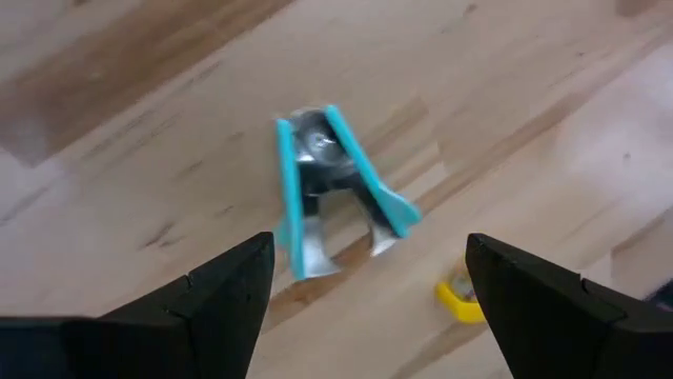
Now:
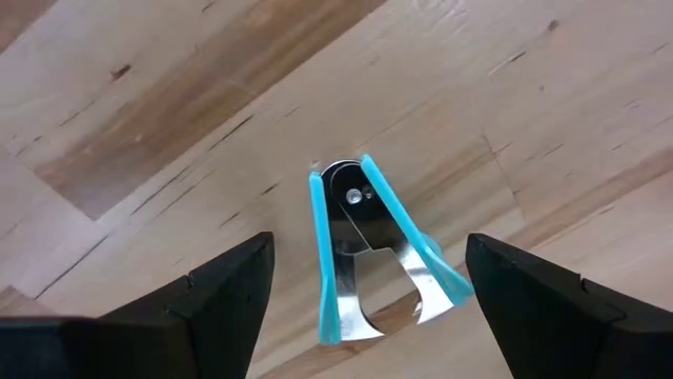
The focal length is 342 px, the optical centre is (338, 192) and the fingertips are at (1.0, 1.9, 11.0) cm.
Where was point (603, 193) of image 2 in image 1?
[504, 147]
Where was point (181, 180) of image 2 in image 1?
[140, 125]
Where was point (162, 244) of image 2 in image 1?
[114, 196]
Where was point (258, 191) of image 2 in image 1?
[222, 139]
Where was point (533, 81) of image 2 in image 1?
[457, 51]
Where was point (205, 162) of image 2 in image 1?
[167, 107]
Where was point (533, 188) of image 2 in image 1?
[454, 144]
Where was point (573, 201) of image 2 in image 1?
[482, 156]
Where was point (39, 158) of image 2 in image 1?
out of view
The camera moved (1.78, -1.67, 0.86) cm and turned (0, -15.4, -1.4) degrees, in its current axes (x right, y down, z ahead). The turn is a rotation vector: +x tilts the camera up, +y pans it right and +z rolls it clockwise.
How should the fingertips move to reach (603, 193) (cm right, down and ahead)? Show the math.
In image 1: (504, 147)
Lens distortion: small
Without the rotation = (504, 147) rotated by (0, 15.4, 1.4) degrees = (640, 144)
Shift in y = 144 - 193 = -49 px
Pixels from centre = 144 - 192 = -48 px
Depth = (focal length * move down - pixels from centre * move ahead) / shift = (342 * (-1.67) - (-48) * 0.86) / (-49) = (-571.14 - (-41.28)) / (-49) = -529.86 / (-49) = 10.8 cm
Right of the camera = (x - centre x) * depth / focal length = (603 - 338) * 10.8 / 342 = 8.4 cm
Down from the camera = (y - centre y) * depth / focal length = (193 - 192) * 10.8 / 342 = 0.0 cm
From the fingertips = (right, down, depth) - fingertips = (8.4, 0.0, 10.8) - (1.0, 1.9, 11.0) = (7.4, -1.9, -0.2) cm
Would closing now pinch that exact spot? no
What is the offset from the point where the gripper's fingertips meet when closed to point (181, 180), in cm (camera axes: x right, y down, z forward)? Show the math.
In image 1: (140, 125)
Lens distortion: small
Without the rotation = (140, 125) rotated by (0, 15.4, 1.4) degrees = (250, 129)
Shift in x = 250 - 181 = 69 px
Pixels from centre = 250 - 338 = -88 px
Depth = (focal length * move right - pixels from centre * move ahead) / shift = (342 * 1.78 - (-88) * 0.86) / 69 = (608.76 - (-75.68)) / 69 = 684.44 / 69 = 9.9 cm
Right of the camera = (x - centre x) * depth / focal length = (181 - 338) * 9.9 / 342 = -4.5 cm
Down from the camera = (y - centre y) * depth / focal length = (180 - 192) * 9.9 / 342 = -0.3 cm
From the fingertips = (right, down, depth) - fingertips = (-4.5, -0.3, 9.9) - (1.0, 1.9, 11.0) = (-5.5, -2.2, -1.1) cm
Would closing now pinch that exact spot? no
